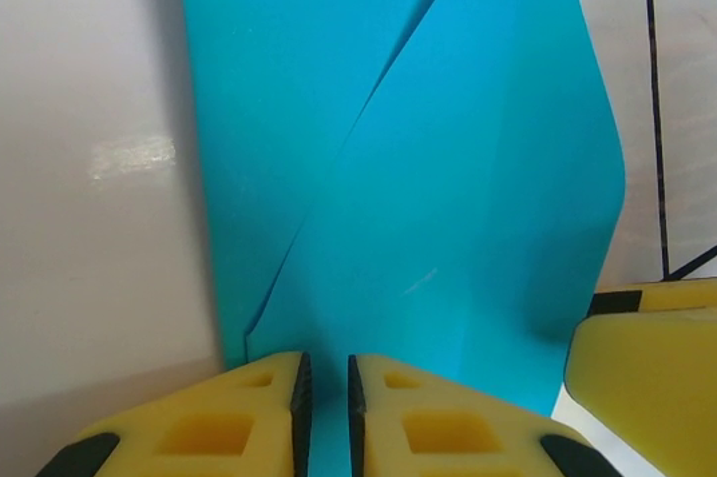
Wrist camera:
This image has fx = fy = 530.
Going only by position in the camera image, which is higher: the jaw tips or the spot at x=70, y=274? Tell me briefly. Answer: The spot at x=70, y=274 is higher in the camera image.
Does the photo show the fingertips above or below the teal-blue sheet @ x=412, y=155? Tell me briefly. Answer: In the photo, the fingertips are below the teal-blue sheet @ x=412, y=155.
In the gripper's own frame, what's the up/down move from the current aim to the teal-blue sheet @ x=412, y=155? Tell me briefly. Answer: That's 31 mm up, gripper frame.
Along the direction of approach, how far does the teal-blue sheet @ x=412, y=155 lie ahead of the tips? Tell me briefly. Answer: About 29 mm along the axis.
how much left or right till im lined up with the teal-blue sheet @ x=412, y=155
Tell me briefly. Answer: Close to 16 mm right.
